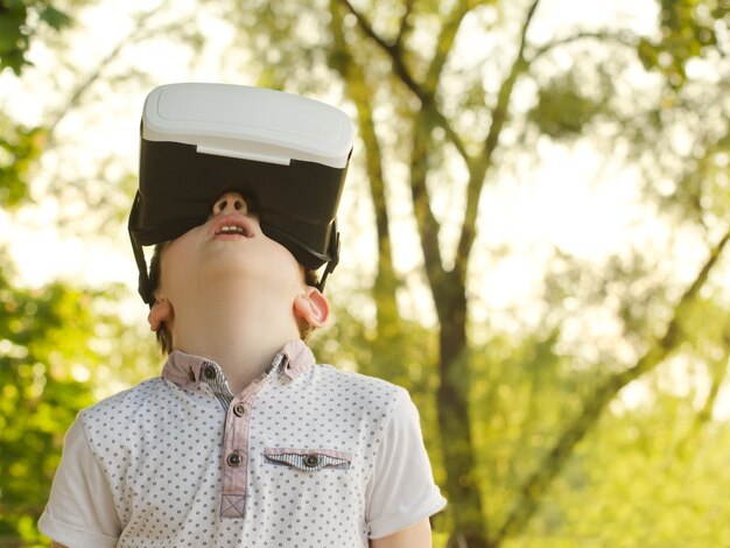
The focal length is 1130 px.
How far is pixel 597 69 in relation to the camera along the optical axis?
602cm

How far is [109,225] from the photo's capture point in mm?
6172

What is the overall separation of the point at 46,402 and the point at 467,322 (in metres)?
2.48

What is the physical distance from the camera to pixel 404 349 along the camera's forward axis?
21.7 feet

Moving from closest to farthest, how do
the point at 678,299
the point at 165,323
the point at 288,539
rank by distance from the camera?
the point at 288,539 → the point at 165,323 → the point at 678,299

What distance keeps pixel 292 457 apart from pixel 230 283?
0.79 feet

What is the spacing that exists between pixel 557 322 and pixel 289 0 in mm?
2541

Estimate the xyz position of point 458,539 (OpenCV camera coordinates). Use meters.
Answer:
(0.23, 0.66, 2.82)

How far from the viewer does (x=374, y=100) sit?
687 cm

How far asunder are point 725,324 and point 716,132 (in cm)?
111

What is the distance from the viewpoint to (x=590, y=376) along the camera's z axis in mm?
6023

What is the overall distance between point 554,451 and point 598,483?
847mm

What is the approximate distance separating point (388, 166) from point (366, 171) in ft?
0.53

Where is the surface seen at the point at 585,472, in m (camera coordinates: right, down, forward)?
(1.30, 1.17, 6.68)

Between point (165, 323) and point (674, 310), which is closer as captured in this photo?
point (165, 323)

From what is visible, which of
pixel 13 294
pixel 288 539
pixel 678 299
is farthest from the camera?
pixel 678 299

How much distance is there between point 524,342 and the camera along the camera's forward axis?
236 inches

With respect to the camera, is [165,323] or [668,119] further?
[668,119]

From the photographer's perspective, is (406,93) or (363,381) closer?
(363,381)

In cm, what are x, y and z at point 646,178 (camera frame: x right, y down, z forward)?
(145, -49, 583)

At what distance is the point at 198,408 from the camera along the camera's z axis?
1.35 metres

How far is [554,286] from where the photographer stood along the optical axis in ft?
19.1

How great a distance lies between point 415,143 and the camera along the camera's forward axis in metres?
6.62
